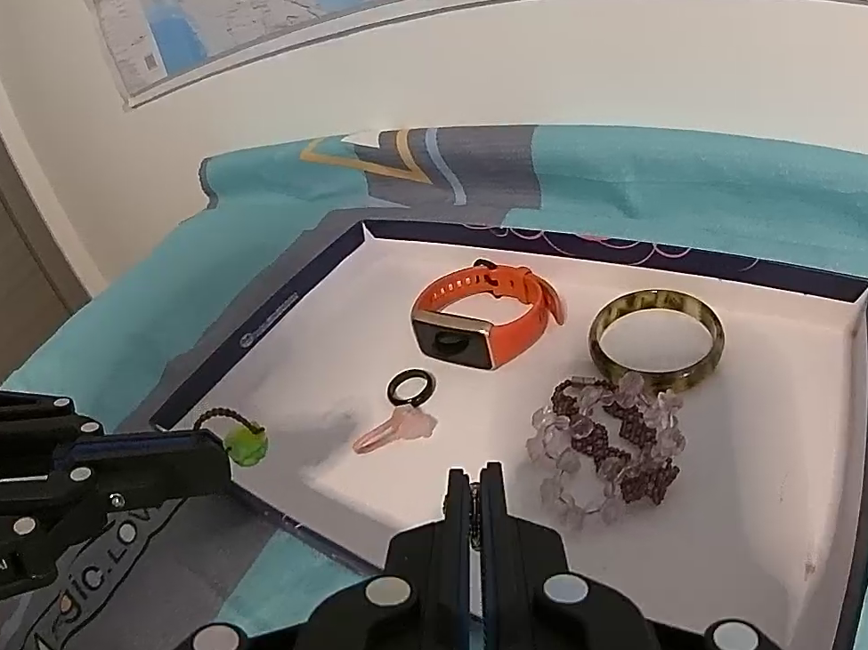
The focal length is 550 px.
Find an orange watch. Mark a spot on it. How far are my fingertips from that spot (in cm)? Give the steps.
Where the fingertips would meet: pixel (473, 500), depth ~ 12.9 cm
Orange watch: pixel (453, 339), depth ~ 25.3 cm
Forward = object depth - fingertip depth = 25.3 - 12.9 = 12.4 cm
Right of the fingertips ~ -0.8 cm
Down from the fingertips ~ -4.2 cm
Total distance = sqrt(forward**2 + right**2 + down**2) = sqrt(12.4**2 + (-0.8)**2 + (-4.2)**2) = 13.1 cm
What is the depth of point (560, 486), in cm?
19.9
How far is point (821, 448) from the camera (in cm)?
17.8
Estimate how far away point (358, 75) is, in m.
0.414
